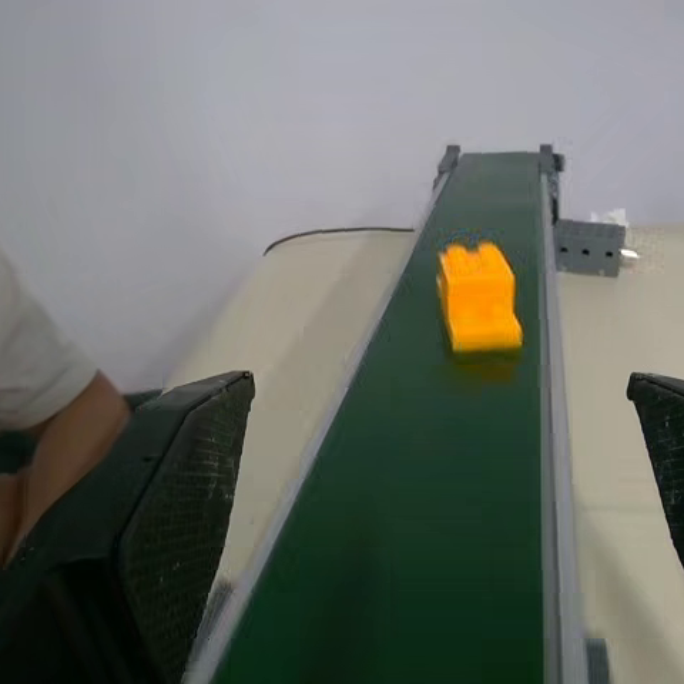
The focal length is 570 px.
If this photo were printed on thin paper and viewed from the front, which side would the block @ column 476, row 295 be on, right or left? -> right
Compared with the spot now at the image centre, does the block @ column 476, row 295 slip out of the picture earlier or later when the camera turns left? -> earlier
